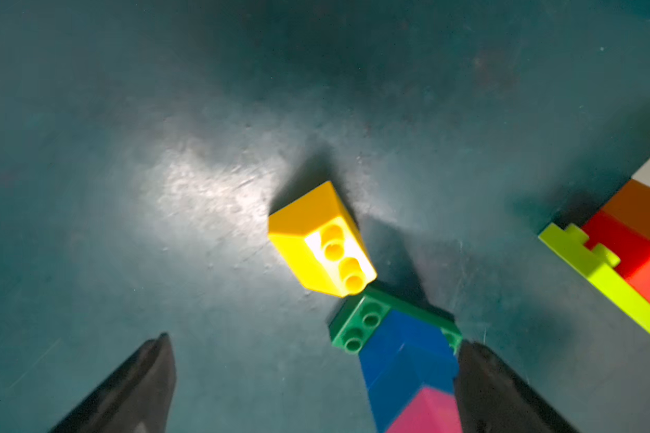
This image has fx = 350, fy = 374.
(1) Describe the move, relative to the hand, that would put the fingertips at the yellow brick at column 316, row 239.
Solution: 0.0 cm left, 0.9 cm up and 4.0 cm forward
(2) I'm aiming for the green brick at column 364, row 309: left or right from here?
Solution: right
(3) Determine the axial distance between the fingertips and the green brick at column 364, row 309.
Solution: 5.5 cm
